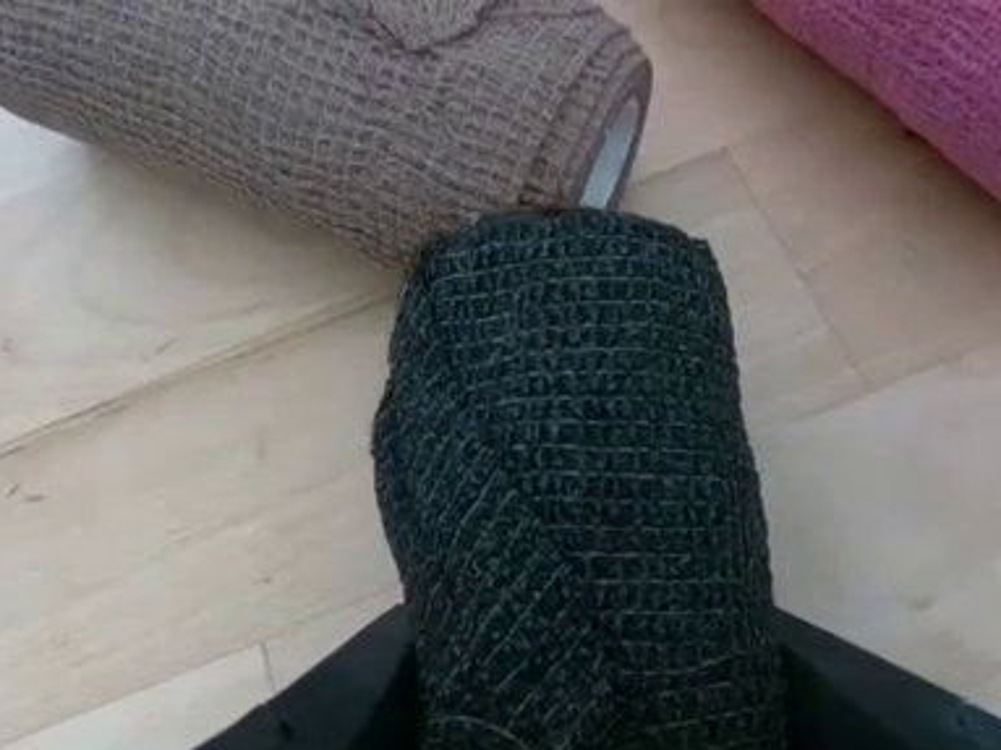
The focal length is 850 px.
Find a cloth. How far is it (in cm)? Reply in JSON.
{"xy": [560, 442], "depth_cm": 8.1}
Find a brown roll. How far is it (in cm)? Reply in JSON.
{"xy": [398, 116], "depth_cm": 10.7}
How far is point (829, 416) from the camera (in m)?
0.118
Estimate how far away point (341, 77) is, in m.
0.108
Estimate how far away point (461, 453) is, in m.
0.082
